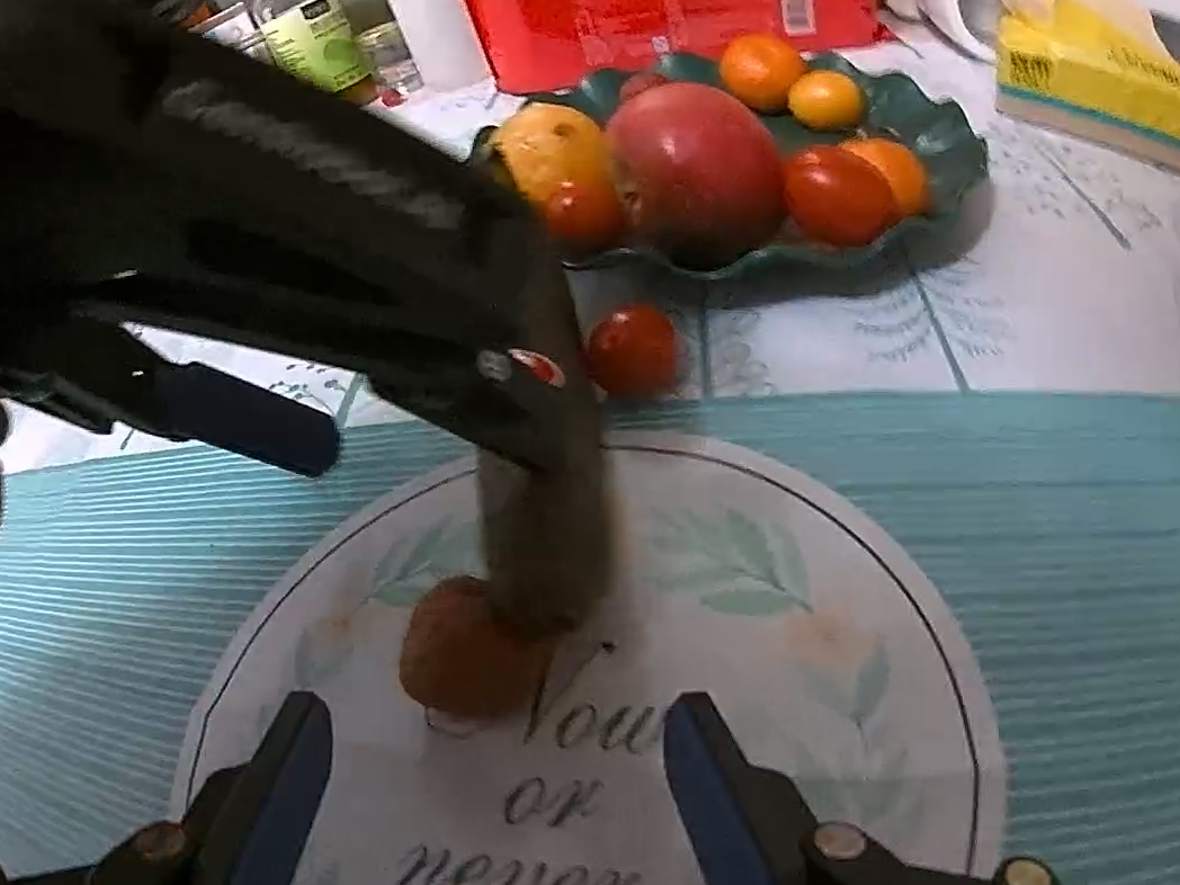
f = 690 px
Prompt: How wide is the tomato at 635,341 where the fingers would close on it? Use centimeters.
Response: Around 2.6 centimeters.

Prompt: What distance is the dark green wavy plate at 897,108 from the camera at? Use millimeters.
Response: Around 248 millimeters.

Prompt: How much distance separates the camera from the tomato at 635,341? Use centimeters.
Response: Around 18.7 centimeters.

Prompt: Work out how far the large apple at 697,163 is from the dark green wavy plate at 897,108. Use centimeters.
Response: Around 17.6 centimeters.

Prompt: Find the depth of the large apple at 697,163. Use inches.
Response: Around 7.2 inches.

